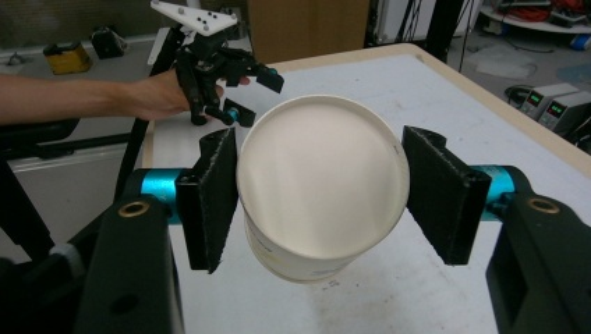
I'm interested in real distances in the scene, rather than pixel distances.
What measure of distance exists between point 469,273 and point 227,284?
0.221 m

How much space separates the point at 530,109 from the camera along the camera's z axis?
1.530m

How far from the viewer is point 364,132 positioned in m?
0.101

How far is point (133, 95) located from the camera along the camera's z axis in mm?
386

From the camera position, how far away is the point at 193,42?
351 millimetres

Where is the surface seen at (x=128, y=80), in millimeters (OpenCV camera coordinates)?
(-1126, -587, 2040)

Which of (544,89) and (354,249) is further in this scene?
(544,89)

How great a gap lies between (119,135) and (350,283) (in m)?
1.506

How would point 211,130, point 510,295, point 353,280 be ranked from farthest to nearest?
point 211,130 → point 353,280 → point 510,295

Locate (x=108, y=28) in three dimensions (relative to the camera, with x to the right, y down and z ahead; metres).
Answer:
(-1.388, -1.025, 2.229)

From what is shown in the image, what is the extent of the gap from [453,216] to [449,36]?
4.934 ft

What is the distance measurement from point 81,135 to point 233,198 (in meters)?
1.755

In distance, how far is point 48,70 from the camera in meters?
2.187

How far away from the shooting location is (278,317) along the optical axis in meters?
0.253

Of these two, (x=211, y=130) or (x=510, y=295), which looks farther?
(x=211, y=130)

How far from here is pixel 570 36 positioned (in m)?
2.327

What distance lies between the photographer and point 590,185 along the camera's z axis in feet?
1.147

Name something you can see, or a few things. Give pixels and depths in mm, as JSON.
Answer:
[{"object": "cup", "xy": [321, 188], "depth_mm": 96}]
